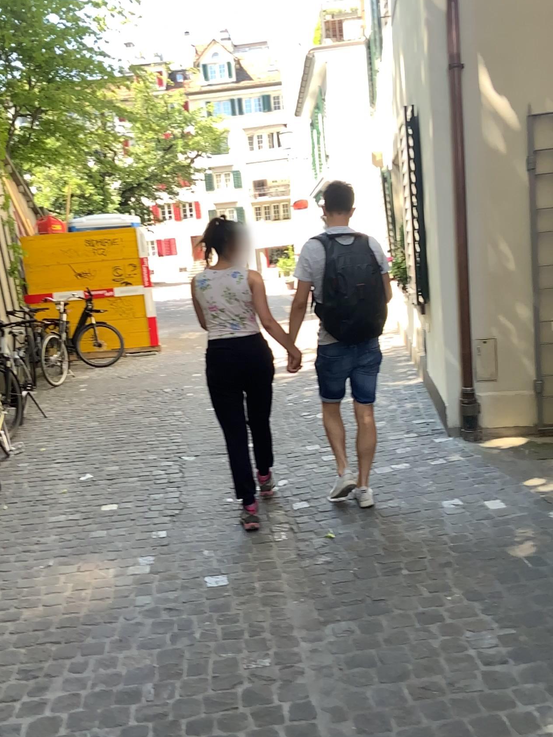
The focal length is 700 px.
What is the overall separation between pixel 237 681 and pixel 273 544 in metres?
1.19

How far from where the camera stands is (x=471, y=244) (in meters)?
4.73

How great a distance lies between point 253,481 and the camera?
399 centimetres

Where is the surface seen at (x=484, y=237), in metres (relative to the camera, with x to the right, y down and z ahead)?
(1.39, -0.88, 4.71)

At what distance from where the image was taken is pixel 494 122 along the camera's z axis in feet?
15.0

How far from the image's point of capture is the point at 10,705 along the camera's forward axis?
237 cm

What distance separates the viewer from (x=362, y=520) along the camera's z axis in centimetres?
375

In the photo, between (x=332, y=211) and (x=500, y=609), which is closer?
(x=500, y=609)

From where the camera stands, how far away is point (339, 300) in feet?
11.6

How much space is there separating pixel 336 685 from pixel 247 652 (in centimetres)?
38

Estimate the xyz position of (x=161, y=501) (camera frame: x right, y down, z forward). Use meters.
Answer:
(-0.70, 0.81, 4.33)

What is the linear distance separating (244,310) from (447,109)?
6.74 feet

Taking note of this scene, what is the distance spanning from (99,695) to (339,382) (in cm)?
196

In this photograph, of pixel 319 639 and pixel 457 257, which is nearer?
pixel 319 639

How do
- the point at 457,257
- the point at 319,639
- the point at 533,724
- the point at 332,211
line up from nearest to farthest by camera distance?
the point at 533,724, the point at 319,639, the point at 332,211, the point at 457,257

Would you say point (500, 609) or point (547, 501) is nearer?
point (500, 609)

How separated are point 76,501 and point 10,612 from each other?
1420 millimetres

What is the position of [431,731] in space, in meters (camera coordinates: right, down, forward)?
(0.46, 1.07, 2.09)

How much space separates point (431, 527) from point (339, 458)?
675mm

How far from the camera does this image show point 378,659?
248 centimetres

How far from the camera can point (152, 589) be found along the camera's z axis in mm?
3127

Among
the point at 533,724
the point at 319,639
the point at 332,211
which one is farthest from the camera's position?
the point at 332,211

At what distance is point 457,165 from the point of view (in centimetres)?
461
